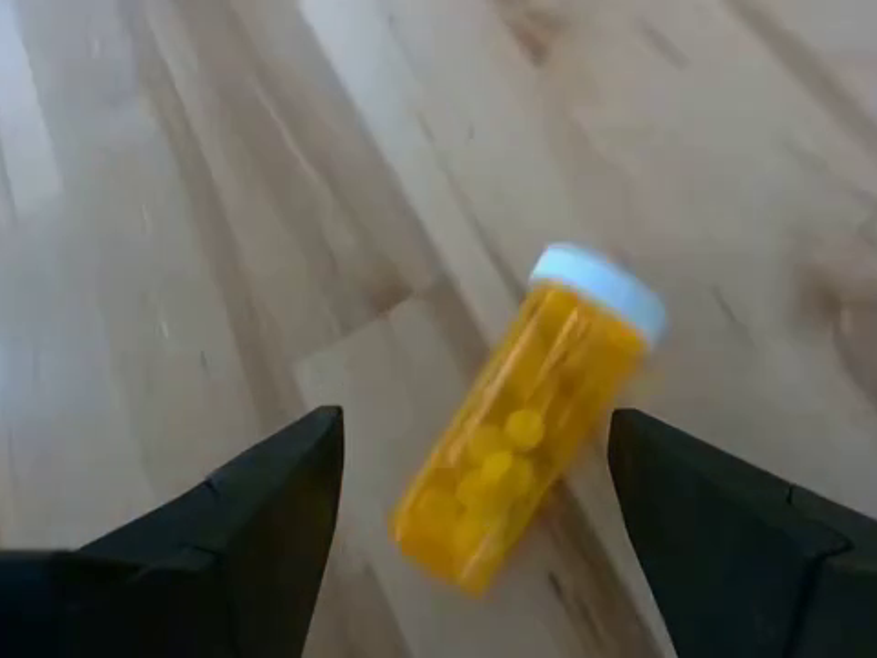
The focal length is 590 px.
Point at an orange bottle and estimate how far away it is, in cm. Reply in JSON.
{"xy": [583, 335], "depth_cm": 10.4}
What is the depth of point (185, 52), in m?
0.18
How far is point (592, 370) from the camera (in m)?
0.10
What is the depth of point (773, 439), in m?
0.11
